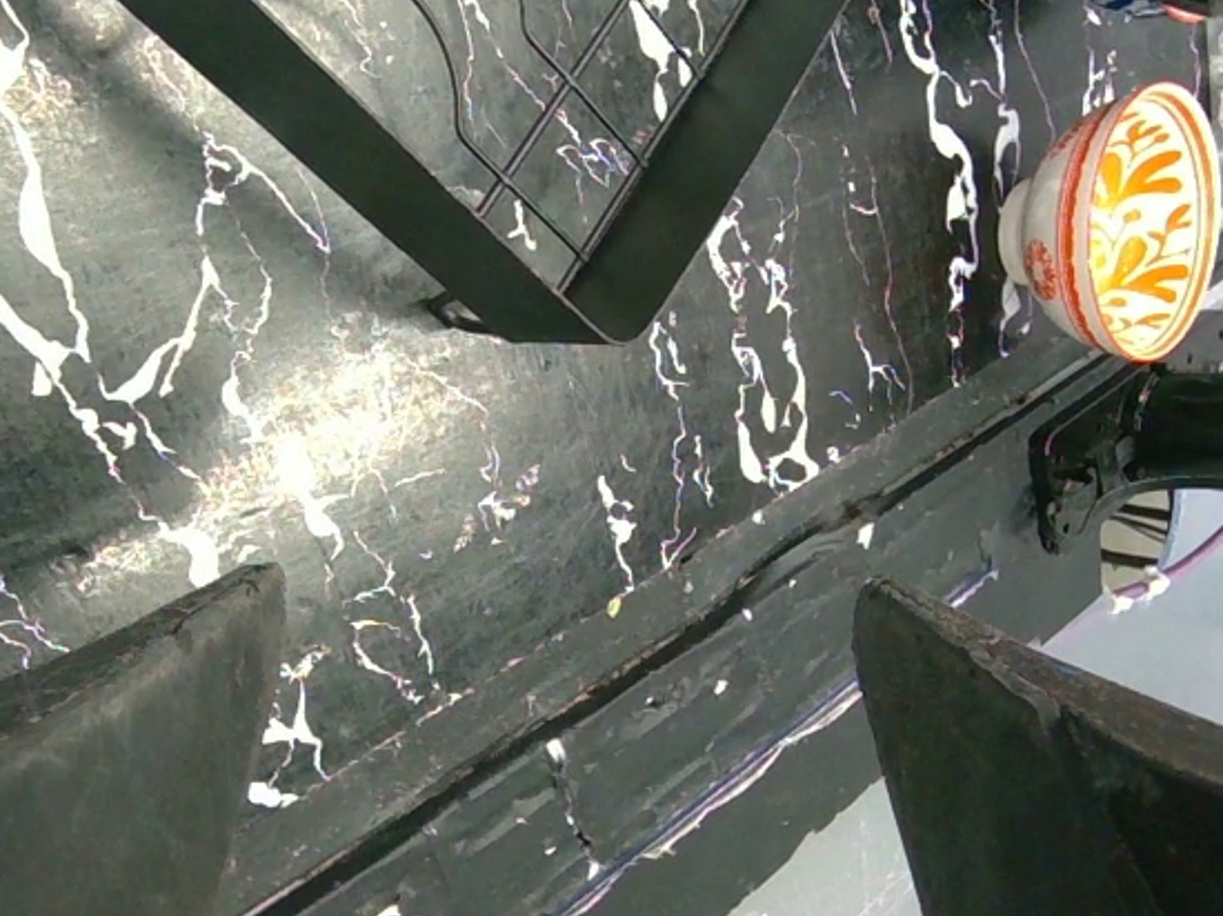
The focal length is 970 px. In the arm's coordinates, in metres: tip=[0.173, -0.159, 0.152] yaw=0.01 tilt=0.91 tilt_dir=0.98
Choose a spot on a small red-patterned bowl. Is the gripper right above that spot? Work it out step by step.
Small red-patterned bowl: at (1137, 230)
Going straight down, the gripper lands at: (267, 470)
Error right in the picture ≈ 0.403 m
Error up in the picture ≈ 0.083 m
Picture right, in the arm's axes = (cos(yaw), sin(yaw)) = (cos(0.01), sin(0.01)) = (1.000, 0.010)
Picture up, in the arm's axes = (-sin(yaw), cos(yaw)) = (-0.010, 1.000)
Move = error right * picture right + error up * picture up = 0.403 * (1.000, 0.010) + 0.083 * (-0.010, 1.000) = (0.402, 0.087) m
Goal = tip + move = (0.173, -0.159) + (0.402, 0.087) = (0.575, -0.072) m
Distance to move = sqrt(0.402^2 + 0.087^2) = 0.411 m
Lined up (within 0.02 m)? 0.411 >= 0.02, so no
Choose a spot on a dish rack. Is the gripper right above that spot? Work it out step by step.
Dish rack: at (554, 207)
Going straight down, the gripper lands at: (267, 470)
Error right in the picture ≈ 0.094 m
Error up in the picture ≈ 0.075 m
Picture right, in the arm's axes = (cos(yaw), sin(yaw)) = (cos(0.01), sin(0.01)) = (1.000, 0.010)
Picture up, in the arm's axes = (-sin(yaw), cos(yaw)) = (-0.010, 1.000)
Move = error right * picture right + error up * picture up = 0.094 * (1.000, 0.010) + 0.075 * (-0.010, 1.000) = (0.093, 0.076) m
Goal = tip + move = (0.173, -0.159) + (0.093, 0.076) = (0.266, -0.083) m
Distance to move = sqrt(0.093^2 + 0.076^2) = 0.120 m
Lined up (within 0.02 m)? 0.120 >= 0.02, so no
